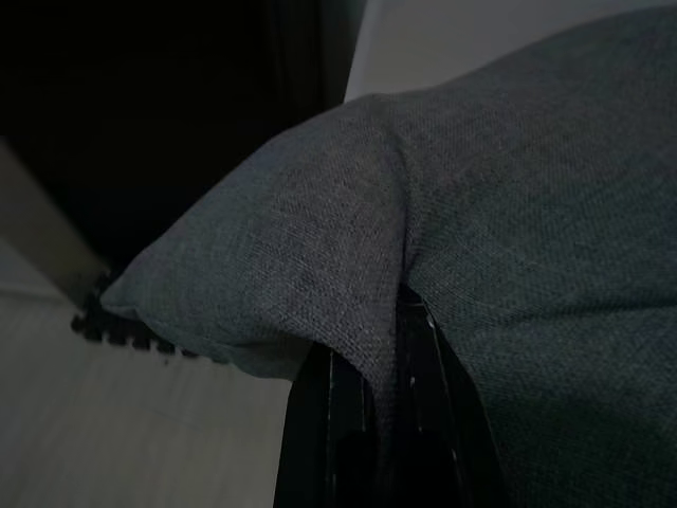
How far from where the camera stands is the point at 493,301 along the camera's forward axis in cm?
9.8

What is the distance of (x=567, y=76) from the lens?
14.3 centimetres

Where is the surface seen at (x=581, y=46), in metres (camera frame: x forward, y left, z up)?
(0.157, -0.087, 0.075)

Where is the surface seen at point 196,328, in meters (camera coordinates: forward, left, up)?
(0.105, 0.036, -0.019)

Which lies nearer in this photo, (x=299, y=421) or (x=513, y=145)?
(x=299, y=421)

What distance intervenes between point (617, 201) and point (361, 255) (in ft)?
0.229

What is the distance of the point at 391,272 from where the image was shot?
0.088 metres

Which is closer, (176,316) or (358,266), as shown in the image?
(358,266)

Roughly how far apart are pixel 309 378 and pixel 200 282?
41 millimetres

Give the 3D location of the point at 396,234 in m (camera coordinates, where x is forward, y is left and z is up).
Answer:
(0.097, -0.012, 0.004)

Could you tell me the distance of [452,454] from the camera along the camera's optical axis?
6.2 centimetres

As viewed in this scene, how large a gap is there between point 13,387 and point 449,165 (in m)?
0.987

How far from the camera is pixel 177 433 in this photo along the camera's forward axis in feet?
2.472

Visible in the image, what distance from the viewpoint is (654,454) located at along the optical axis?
77 millimetres

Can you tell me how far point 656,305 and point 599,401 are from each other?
0.029m

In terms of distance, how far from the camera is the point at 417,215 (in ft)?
0.357

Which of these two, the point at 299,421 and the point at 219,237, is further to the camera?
the point at 219,237

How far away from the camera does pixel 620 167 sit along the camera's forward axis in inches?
4.41

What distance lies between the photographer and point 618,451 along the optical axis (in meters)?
0.077

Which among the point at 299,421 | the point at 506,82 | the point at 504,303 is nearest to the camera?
the point at 299,421

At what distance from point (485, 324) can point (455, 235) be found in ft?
0.077

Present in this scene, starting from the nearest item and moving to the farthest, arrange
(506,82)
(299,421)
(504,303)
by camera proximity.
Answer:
(299,421)
(504,303)
(506,82)

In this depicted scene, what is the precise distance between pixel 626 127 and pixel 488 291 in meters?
0.067
